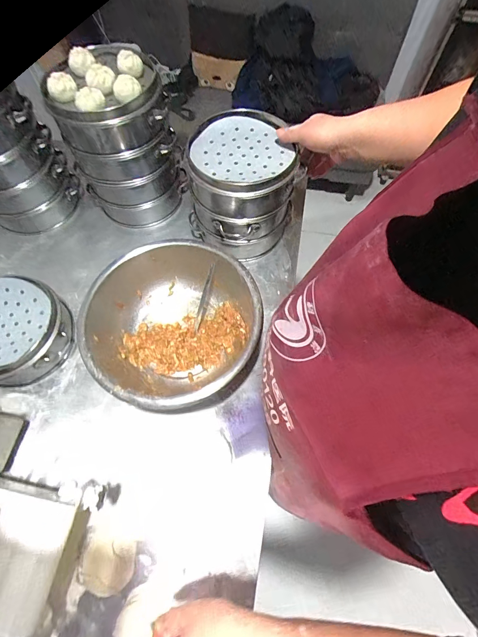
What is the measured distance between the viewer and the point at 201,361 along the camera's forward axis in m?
0.578

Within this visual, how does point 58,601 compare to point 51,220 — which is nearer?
point 58,601

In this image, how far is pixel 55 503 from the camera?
0.401m

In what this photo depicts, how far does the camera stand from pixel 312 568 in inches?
40.36

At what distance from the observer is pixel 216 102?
2.012 meters

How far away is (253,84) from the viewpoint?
5.360 ft

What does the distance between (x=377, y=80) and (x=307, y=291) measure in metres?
1.854

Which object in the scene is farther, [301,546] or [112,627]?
[301,546]

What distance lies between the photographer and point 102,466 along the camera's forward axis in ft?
1.747

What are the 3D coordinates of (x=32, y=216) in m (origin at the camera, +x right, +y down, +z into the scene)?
(-0.451, -0.222, 0.701)

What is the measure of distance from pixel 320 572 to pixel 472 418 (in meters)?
1.159

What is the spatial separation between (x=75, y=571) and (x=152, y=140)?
27.58 inches

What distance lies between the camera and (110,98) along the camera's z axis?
1.762 feet

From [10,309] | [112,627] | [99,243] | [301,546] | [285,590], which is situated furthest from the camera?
[301,546]

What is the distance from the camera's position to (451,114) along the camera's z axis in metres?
0.441

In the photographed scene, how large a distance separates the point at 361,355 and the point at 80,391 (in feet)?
1.760

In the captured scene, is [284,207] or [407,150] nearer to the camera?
[407,150]

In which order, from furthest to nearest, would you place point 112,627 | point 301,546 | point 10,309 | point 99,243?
point 301,546 > point 99,243 > point 10,309 > point 112,627

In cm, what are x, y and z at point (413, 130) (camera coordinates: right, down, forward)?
(25.1, -27.0, 46.2)

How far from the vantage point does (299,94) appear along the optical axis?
155.5 centimetres

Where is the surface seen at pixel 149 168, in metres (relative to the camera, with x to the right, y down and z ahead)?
(-0.179, -0.300, 0.641)

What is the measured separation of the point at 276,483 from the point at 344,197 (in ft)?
5.599

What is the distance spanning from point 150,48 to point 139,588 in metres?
2.370
